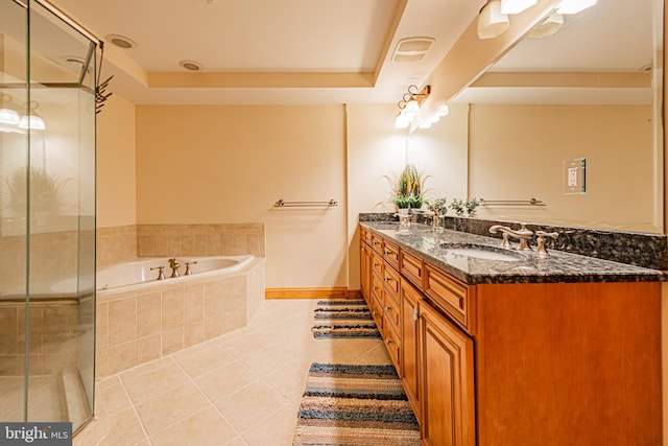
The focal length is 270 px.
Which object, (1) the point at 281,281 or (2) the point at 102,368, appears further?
(1) the point at 281,281

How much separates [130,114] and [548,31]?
370 centimetres

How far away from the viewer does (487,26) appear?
134cm

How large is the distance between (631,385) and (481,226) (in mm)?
1073

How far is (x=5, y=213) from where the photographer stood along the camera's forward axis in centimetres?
135

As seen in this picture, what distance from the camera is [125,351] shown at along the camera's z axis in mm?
1802

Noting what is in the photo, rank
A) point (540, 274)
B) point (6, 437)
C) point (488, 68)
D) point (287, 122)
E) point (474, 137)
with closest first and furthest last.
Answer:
point (540, 274)
point (6, 437)
point (488, 68)
point (474, 137)
point (287, 122)

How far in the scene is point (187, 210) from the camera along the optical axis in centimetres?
315

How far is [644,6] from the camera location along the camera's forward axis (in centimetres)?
84

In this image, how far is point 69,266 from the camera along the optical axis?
4.73ft

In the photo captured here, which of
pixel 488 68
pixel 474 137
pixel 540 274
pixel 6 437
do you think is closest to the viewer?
pixel 540 274

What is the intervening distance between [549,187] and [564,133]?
233 millimetres

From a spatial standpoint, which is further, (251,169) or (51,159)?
(251,169)

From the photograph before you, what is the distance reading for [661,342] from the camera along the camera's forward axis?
2.51ft

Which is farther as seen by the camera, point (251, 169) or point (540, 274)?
point (251, 169)

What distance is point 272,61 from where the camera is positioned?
247 cm

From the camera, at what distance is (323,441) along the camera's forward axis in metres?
1.22

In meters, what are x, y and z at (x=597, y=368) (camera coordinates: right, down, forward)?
(0.74, 0.40, 0.76)

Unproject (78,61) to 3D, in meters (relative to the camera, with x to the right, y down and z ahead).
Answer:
(-1.35, -0.86, 1.45)

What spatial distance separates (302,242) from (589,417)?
265cm

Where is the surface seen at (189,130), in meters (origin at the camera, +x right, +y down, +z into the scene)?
(-1.64, -1.06, 3.11)

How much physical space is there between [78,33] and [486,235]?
249 centimetres

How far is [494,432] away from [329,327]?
66.8 inches
